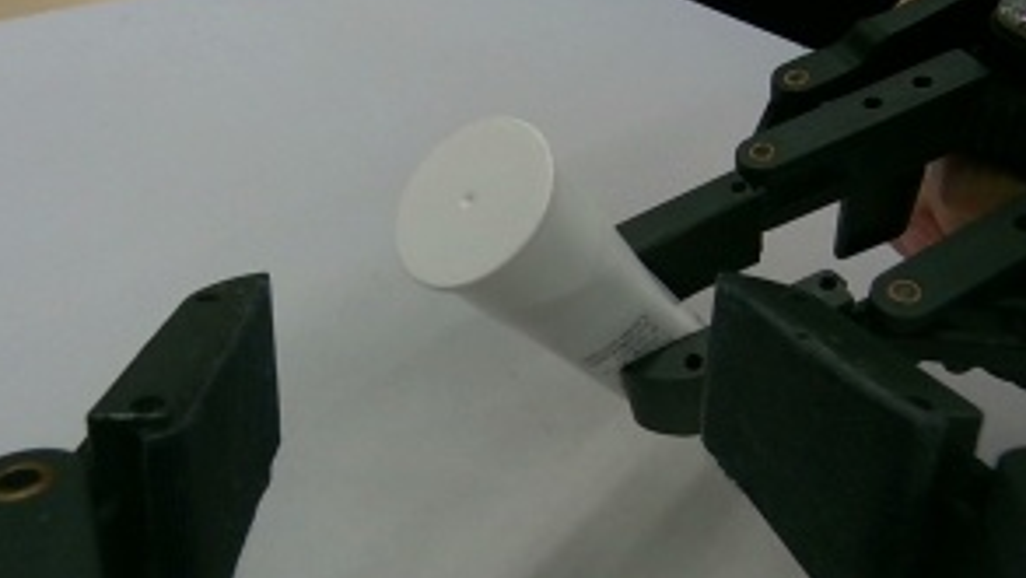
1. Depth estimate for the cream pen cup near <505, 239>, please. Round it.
approx. 10cm
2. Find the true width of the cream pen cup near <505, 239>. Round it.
approx. 2cm
